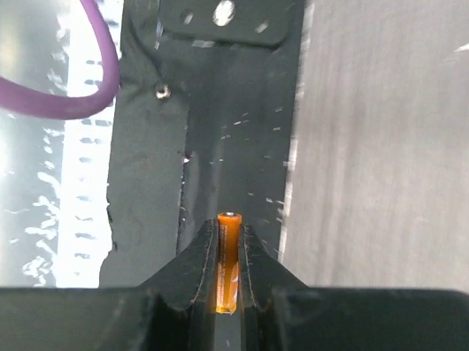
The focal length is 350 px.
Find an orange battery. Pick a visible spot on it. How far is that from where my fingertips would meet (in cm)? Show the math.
Where the fingertips would meet: pixel (228, 229), depth ≈ 14.9 cm
Orange battery: pixel (228, 221), depth ≈ 12.9 cm
Ahead = object depth − fingertip depth = 12.9 − 14.9 = -2.0 cm
Right of the fingertips ≈ 0.0 cm
Down from the fingertips ≈ -0.6 cm
Straight-line distance = √(ahead² + right² + down²) = √((-2.0)² + 0.0² + (-0.6)²) = 2.1 cm
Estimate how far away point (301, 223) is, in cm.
20.2
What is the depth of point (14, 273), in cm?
19.8
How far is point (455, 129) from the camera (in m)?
0.199
